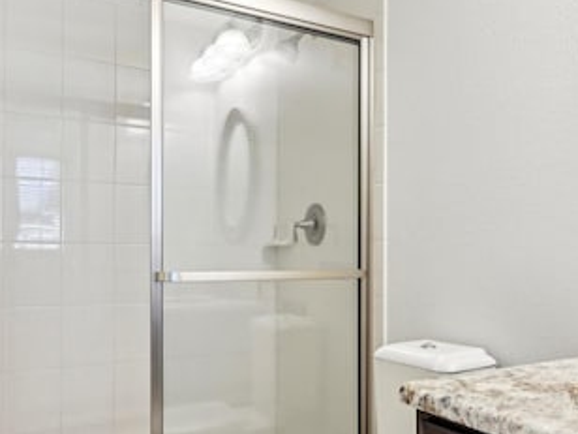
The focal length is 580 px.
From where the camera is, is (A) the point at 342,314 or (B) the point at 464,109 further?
(A) the point at 342,314

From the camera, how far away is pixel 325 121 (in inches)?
85.0

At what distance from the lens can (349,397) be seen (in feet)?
6.89

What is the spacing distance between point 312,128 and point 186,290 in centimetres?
73

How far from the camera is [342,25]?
6.96 feet

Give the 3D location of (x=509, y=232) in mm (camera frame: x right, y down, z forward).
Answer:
(565, 38, 1422)

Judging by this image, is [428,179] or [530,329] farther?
[428,179]

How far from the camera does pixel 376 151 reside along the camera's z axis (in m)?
2.05

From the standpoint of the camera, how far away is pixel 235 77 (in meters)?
2.08

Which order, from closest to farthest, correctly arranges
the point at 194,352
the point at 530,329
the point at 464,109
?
the point at 530,329 → the point at 464,109 → the point at 194,352

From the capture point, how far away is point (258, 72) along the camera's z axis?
6.95 ft

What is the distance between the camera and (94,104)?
2567mm

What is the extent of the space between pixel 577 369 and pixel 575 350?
253 millimetres

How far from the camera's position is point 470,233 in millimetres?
1566

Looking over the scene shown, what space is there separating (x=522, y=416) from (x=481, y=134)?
1.00 metres

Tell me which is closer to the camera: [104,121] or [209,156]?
[209,156]

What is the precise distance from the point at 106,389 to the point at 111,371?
0.08 m

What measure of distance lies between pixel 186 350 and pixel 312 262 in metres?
0.52

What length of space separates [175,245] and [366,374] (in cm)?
82

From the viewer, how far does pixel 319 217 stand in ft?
6.99

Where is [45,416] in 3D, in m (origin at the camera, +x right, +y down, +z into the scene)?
(-0.95, 0.80, 2.42)

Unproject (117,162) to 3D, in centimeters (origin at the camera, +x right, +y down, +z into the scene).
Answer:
(-69, -21, 258)

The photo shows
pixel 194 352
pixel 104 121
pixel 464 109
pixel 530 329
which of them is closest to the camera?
pixel 530 329
